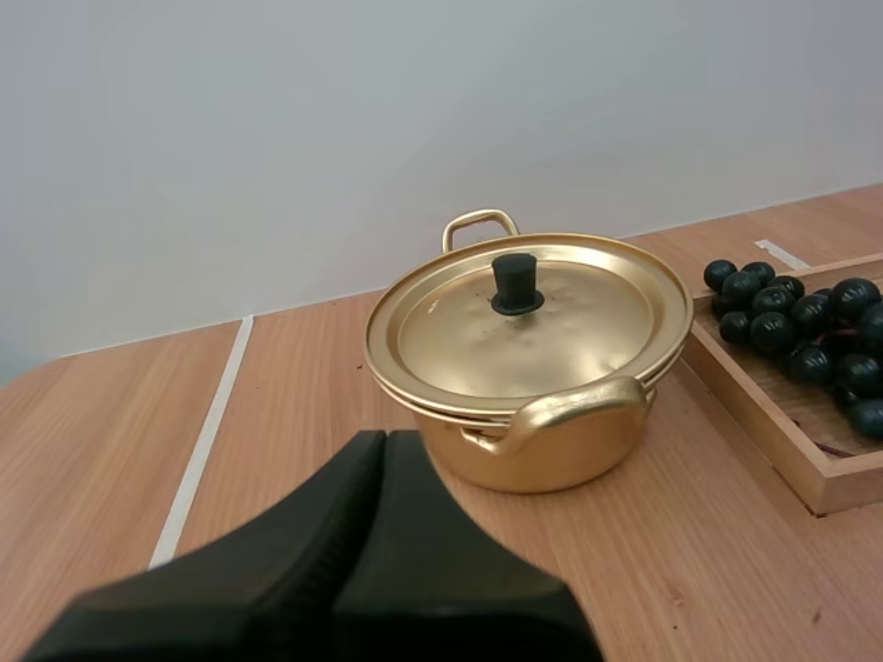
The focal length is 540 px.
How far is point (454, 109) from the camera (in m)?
0.423
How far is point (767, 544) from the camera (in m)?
0.231
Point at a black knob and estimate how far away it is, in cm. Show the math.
Pixel: (516, 297)
Edge pixels: (518, 254), (518, 313)
Size in pixels = 313 − 254 = 59 px
Real size ≈ 3.0 cm
Depth = focal length × real size / size in pixels = 540 × 3.0 / 59 = 27.5 cm
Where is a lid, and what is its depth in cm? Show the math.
Pixel: (577, 309)
Edge pixels: (367, 361), (680, 281)
Size in pixels = √((680 − 367)² + (361 − 281)²) = 323 px
Real size ≈ 16.8 cm
Depth = focal length × real size / size in pixels = 540 × 16.8 / 323 = 28.1 cm
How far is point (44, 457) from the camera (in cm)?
37.4
